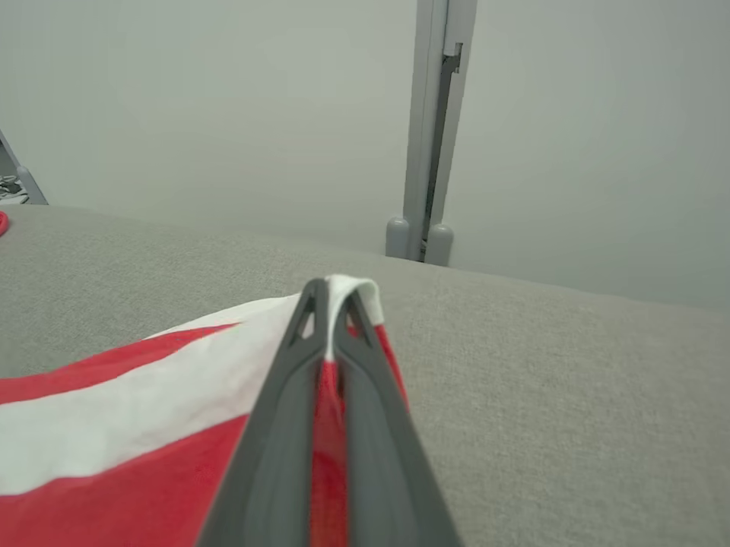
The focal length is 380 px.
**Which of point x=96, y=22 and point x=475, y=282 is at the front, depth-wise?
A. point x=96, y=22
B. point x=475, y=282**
B

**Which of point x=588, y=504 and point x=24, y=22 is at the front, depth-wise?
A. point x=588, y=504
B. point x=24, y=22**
A

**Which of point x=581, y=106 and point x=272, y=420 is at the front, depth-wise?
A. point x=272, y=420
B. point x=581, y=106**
A

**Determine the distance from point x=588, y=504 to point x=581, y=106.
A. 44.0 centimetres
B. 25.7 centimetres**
A

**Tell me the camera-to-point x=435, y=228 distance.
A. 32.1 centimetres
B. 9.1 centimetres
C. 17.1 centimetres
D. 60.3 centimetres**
D

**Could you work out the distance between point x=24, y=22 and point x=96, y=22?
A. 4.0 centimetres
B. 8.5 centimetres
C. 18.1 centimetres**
C

